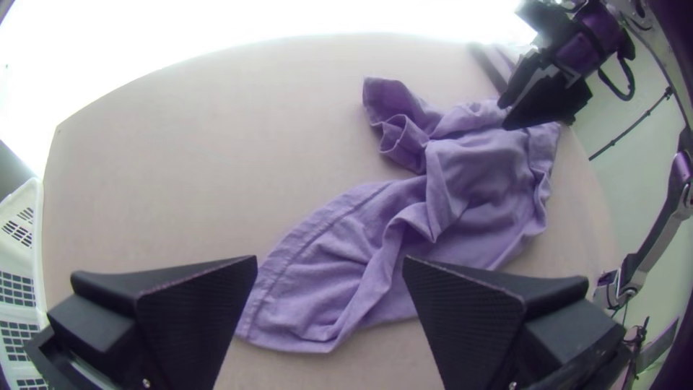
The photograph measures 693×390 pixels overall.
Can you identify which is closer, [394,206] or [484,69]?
[394,206]

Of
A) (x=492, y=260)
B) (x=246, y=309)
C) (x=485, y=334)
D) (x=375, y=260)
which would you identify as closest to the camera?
(x=485, y=334)

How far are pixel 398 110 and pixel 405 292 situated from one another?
0.694 ft

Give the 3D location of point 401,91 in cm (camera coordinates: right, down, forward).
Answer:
(8.9, -13.3, 27.6)

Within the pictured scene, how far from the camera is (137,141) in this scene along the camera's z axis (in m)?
0.24

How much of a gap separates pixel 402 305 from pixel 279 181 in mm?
177

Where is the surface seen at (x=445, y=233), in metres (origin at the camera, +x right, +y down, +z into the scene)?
(0.128, 0.037, 0.253)

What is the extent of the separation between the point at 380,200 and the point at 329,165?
6.6cm

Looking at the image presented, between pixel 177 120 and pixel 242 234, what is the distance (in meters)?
0.18

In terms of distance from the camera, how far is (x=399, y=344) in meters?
0.21

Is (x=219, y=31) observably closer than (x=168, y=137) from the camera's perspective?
No

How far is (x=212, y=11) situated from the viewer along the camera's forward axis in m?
0.33

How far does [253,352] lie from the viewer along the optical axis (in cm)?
18.8

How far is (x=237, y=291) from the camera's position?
8.7 centimetres

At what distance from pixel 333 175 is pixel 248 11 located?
1.308 feet

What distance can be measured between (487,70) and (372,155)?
1.272 feet

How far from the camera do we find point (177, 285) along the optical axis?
0.05m

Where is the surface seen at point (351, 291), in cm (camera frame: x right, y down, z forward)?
(2.1, 8.5, 22.0)

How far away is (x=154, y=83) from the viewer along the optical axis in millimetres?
283

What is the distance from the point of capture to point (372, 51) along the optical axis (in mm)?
360

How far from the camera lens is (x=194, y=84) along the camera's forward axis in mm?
288

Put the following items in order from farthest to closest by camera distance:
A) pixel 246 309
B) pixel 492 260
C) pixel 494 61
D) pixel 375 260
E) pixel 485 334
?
pixel 494 61 > pixel 492 260 > pixel 375 260 > pixel 246 309 > pixel 485 334

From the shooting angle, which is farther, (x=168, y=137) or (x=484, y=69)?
(x=484, y=69)
